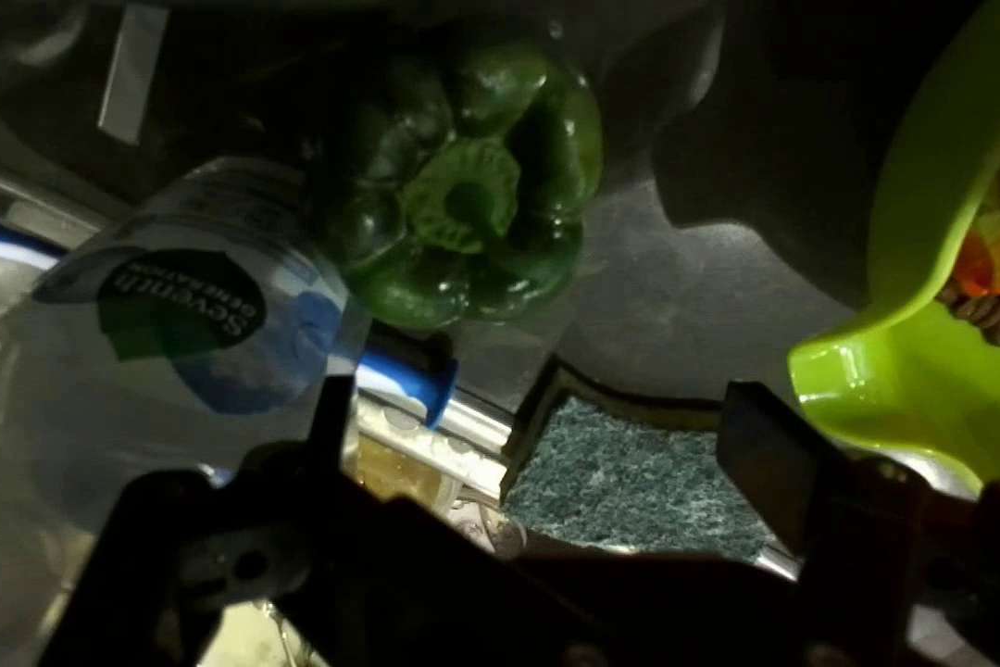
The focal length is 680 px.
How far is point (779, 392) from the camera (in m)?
0.273
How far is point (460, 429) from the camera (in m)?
0.303
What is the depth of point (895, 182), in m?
0.173
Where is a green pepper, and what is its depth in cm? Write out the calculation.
Location: (459, 168)
Edges: (316, 199), (599, 172)
Span in the image = sqrt((599 - 316)^2 + (199 - 172)^2) = 284 px
Real span: about 7.0 cm
Depth = focal length * real span / span in the image = 680 * 7.0 / 284 = 16.8 cm
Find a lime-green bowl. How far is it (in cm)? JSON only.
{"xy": [900, 378], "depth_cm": 18.7}
